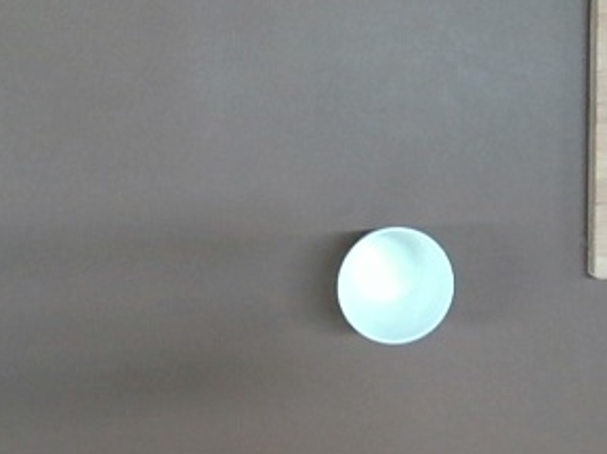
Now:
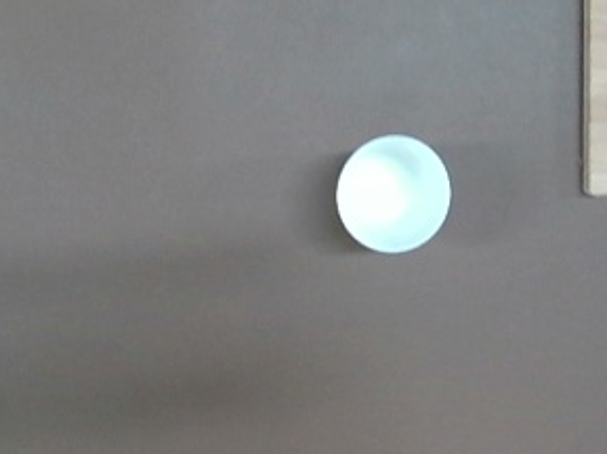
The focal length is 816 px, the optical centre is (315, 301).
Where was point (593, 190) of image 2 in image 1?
[598, 273]
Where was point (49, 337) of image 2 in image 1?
[40, 415]
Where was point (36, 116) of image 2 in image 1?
[29, 193]
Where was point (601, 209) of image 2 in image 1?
[606, 291]
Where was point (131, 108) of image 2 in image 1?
[126, 186]
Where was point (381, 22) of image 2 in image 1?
[383, 101]
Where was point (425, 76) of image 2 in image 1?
[427, 157]
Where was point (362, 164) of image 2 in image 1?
[363, 257]
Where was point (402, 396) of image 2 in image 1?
out of view
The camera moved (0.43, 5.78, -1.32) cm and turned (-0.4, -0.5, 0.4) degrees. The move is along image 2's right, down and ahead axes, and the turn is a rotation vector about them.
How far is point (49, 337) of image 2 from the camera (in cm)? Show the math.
In image 1: (40, 415)
Lens distortion: small
With the camera's turn undone = (40, 415) rotated by (0.4, 0.5, -0.4) degrees = (49, 411)
Parallax in y = 411 − 337 = 74 px
Pixels from centre = 411 − 301 = 110 px
Depth = (focal length × move down − pixels from centre × move ahead) / parallax = (816 × 5.78 − 110 × (-1.32)) / 74 = (4716.48 − (-145.2)) / 74 = 4861.68 / 74 = 65.7 cm
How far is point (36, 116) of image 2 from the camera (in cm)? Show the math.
In image 1: (29, 193)
Lens distortion: small
With the camera's turn undone = (29, 193) rotated by (0.4, 0.5, -0.4) degrees = (36, 190)
Parallax in y = 190 − 116 = 74 px
Pixels from centre = 190 − 301 = -111 px
Depth = (focal length × move down − pixels from centre × move ahead) / parallax = (816 × 5.78 − (-111) × (-1.32)) / 74 = (4716.48 − 146.52) / 74 = 4569.96 / 74 = 61.8 cm
